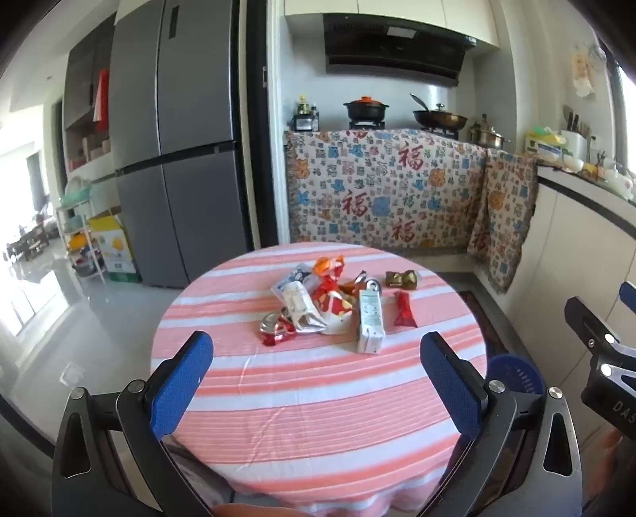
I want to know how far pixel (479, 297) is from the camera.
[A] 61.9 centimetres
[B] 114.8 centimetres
B
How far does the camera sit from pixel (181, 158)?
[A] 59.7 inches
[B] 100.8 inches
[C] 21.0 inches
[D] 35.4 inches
D
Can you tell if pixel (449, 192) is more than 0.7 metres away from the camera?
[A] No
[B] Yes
B
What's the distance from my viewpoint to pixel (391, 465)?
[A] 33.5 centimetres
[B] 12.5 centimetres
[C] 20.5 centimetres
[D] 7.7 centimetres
C
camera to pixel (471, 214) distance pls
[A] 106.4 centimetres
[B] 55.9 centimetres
A
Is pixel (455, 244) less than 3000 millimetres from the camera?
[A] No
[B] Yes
B
